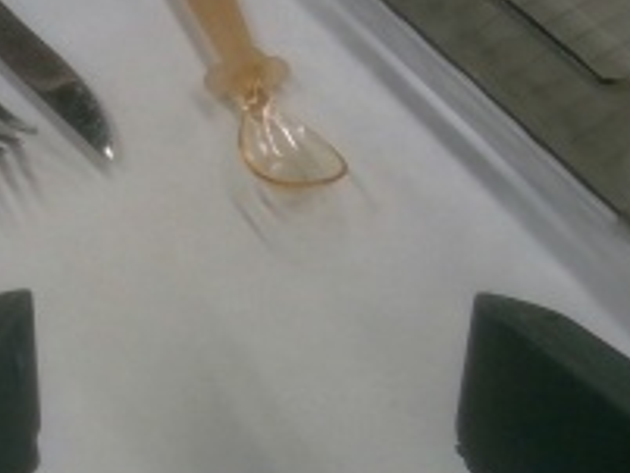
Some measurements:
**Range to the spot at (130, 270), in mm? No need to be exact.**
Approx. 181 mm

**Range to the spot at (70, 455), in mm? No need to be exact.**
Approx. 152 mm

**Range to the spot at (477, 436), in mm? No need to be exact.**
Approx. 100 mm

